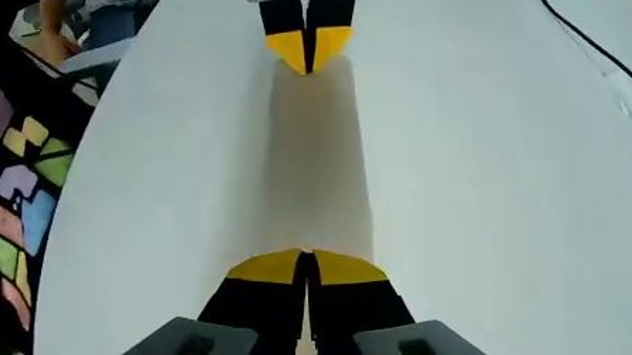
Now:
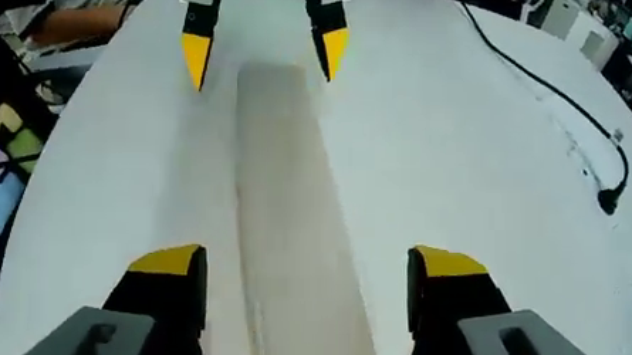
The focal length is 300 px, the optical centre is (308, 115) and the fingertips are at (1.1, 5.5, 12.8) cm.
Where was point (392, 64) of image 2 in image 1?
[445, 40]
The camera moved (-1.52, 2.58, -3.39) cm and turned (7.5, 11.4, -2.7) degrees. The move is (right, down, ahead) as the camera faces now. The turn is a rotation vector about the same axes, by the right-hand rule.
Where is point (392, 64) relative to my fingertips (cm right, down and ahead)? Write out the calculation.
In image 1: (445, 40)
Lens distortion: too large to triangulate
Estimated depth ≈ 33.9 cm
Right of the camera ≈ 9.9 cm
Down from the camera ≈ -5.9 cm
From the fingertips = (right, down, depth) - fingertips = (9.9, -5.9, 33.9) - (1.1, 5.5, 12.8) = (8.8, -11.4, 21.1) cm
Between the fingers? no
